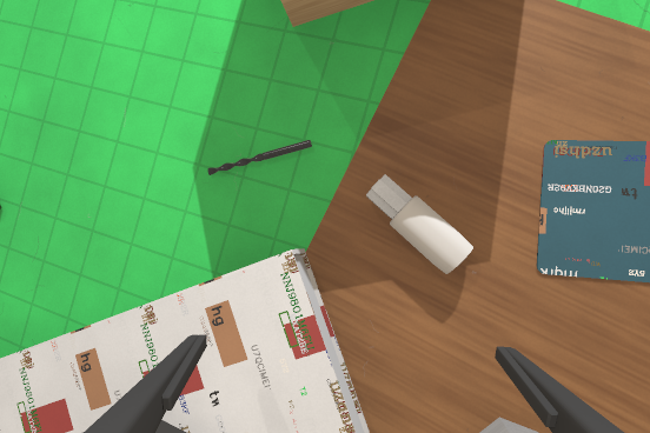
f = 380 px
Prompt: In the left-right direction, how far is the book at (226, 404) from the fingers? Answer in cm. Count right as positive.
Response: -5

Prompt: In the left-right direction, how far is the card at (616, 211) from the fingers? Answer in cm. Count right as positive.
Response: +10

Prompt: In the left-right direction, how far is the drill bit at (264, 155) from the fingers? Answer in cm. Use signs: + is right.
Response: -4

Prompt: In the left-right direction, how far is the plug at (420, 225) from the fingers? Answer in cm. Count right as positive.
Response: +3

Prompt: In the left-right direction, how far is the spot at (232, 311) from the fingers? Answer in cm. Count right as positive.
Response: -5

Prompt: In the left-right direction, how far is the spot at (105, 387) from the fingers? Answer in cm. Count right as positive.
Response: -10

